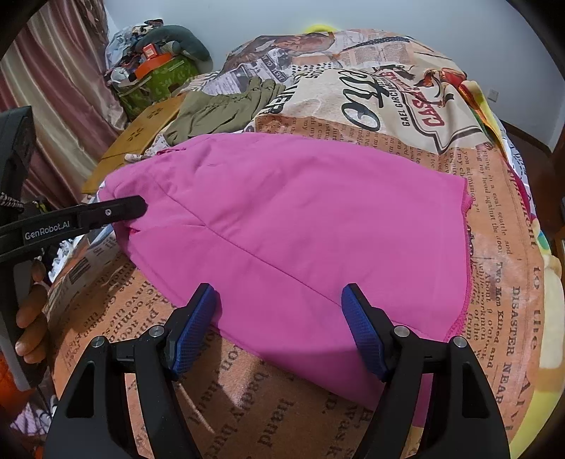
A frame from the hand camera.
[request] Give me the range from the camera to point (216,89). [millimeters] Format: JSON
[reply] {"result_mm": 522}
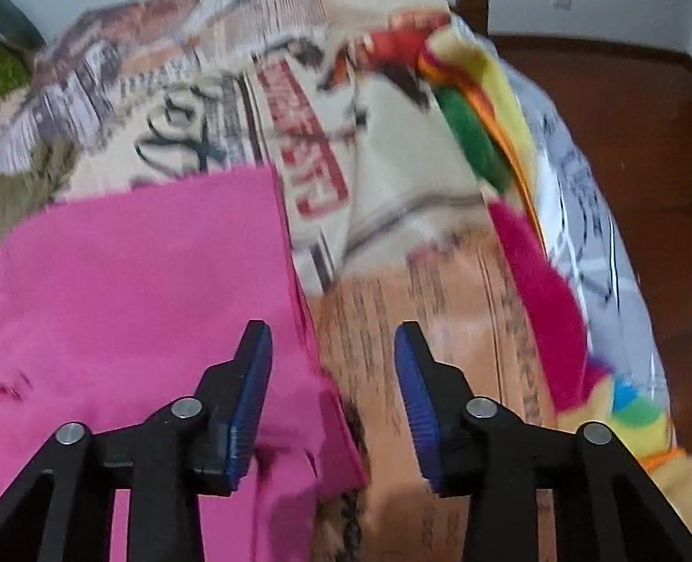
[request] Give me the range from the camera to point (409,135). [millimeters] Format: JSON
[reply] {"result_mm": 247}
